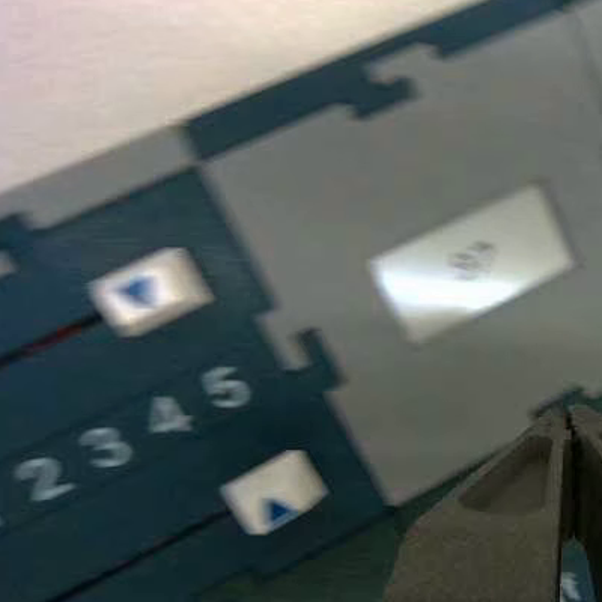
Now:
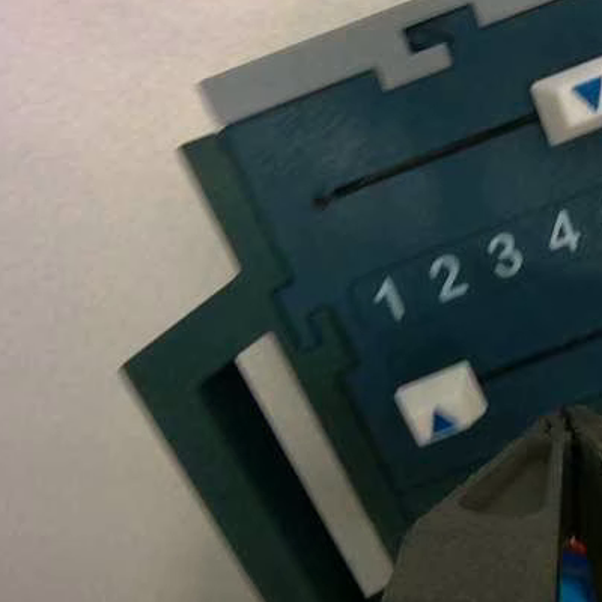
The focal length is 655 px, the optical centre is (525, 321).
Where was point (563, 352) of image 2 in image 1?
[193, 534]
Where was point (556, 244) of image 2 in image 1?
[157, 430]
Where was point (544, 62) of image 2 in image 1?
[110, 259]
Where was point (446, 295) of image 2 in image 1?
[42, 496]
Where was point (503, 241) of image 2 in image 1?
[102, 435]
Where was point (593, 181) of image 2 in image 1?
[189, 364]
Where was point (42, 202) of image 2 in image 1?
out of view
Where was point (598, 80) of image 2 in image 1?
[143, 280]
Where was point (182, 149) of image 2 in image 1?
out of view
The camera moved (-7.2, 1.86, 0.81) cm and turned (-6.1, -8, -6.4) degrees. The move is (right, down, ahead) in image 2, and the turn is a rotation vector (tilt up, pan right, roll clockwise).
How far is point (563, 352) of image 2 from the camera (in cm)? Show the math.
Match in image 1: (193, 534)
Lens distortion: small
Without the rotation = (193, 534) rotated by (6.1, 8, 6.4) degrees = (292, 419)
Disparity in x = 292 - 563 = -271 px
Pixels from centre = 292 - 525 = -233 px
Depth = (focal length * move right - pixels from centre * move ahead) / disparity = (655 * (-7.2) - (-233) * 0.81) / (-271) = (-4716 - (-188.73)) / (-271) = -4527.27 / (-271) = 16.7 cm
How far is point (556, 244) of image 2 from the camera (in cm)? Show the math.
Match in image 1: (157, 430)
Lens distortion: small
Without the rotation = (157, 430) rotated by (6.1, 8, 6.4) degrees = (266, 321)
Disparity in x = 266 - 556 = -290 px
Pixels from centre = 266 - 525 = -259 px
Depth = (focal length * move right - pixels from centre * move ahead) / disparity = (655 * (-7.2) - (-259) * 0.81) / (-290) = (-4716 - (-209.79)) / (-290) = -4506.21 / (-290) = 15.5 cm
